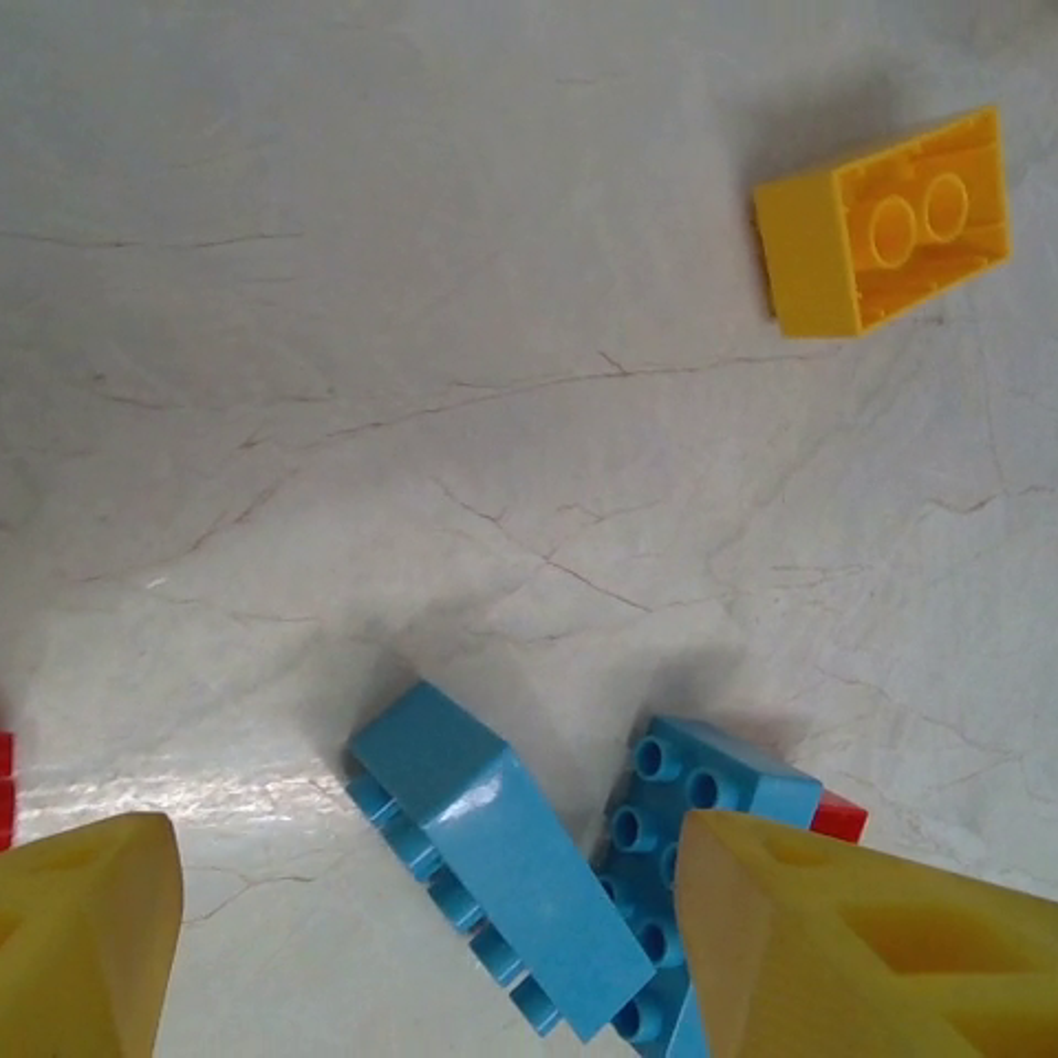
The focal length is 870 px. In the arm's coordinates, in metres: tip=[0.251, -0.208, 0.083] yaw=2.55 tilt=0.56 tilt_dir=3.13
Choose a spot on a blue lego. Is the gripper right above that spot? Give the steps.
Blue lego: at (444, 787)
Spot straight below the gripper: (249, 683)
Gap right in the image ~ 0.022 m
Gap up in the image ~ -0.012 m
Image right, in the arm's axes = (cos(yaw), sin(yaw)) = (cos(2.55), sin(2.55)) = (-0.830, 0.558)
Image up, in the arm's axes = (-sin(yaw), cos(yaw)) = (-0.558, -0.830)
Move = gap right * image right + gap up * image up = 0.022 * (-0.830, 0.558) + (-0.012) * (-0.558, -0.830) = (-0.012, 0.022) m
Target = tip + move = (0.251, -0.208) + (-0.012, 0.022) = (0.239, -0.186) m
Length of the move = sqrt((-0.012)**2 + 0.022**2) = 0.025 m
Lined up (within 0.02 m)? 0.025 >= 0.02, so no
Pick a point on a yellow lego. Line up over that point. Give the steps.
Yellow lego: at (869, 232)
Spot straight below the gripper: (249, 683)
Gap right in the image ~ 0.115 m
Gap up in the image ~ 0.080 m
Image right, in the arm's axes = (cos(yaw), sin(yaw)) = (cos(2.55), sin(2.55)) = (-0.830, 0.558)
Image up, in the arm's axes = (-sin(yaw), cos(yaw)) = (-0.558, -0.830)
Move = gap right * image right + gap up * image up = 0.115 * (-0.830, 0.558) + 0.080 * (-0.558, -0.830) = (-0.140, -0.002) m
Target = tip + move = (0.251, -0.208) + (-0.140, -0.002) = (0.111, -0.210) m
Length of the move = sqrt((-0.140)**2 + (-0.002)**2) = 0.140 m
Lined up to begin with (within 0.02 m)? 0.140 >= 0.02, so no
